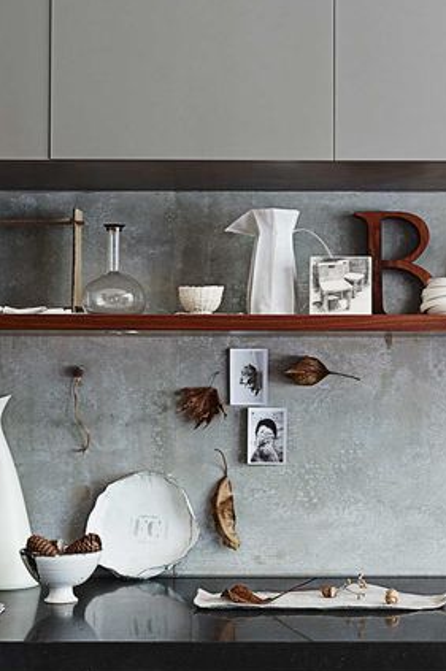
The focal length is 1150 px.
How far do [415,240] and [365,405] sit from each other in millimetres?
356

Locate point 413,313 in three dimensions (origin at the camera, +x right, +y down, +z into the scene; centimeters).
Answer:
(40, -5, 238)

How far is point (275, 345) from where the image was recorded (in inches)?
94.3

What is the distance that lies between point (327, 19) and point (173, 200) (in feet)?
1.80

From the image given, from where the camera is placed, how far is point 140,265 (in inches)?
94.9

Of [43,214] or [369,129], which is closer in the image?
[369,129]

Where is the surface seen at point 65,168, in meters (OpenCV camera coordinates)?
(-0.29, -0.31, 2.15)

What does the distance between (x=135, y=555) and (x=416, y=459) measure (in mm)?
607

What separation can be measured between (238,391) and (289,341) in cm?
15

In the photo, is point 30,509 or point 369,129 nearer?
point 369,129

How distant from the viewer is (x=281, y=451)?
2.38 m

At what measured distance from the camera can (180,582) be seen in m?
2.32

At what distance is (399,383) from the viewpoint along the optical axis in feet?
7.79

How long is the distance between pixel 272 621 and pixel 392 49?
1013 mm

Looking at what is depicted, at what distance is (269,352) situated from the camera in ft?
7.85

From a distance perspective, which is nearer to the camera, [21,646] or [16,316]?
[21,646]

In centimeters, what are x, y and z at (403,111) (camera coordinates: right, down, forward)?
(32, -39, 202)

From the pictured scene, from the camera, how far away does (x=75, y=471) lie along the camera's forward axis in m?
2.40

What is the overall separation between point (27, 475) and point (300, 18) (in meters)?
1.07

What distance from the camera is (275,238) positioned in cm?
222

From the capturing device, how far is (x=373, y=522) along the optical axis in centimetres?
236
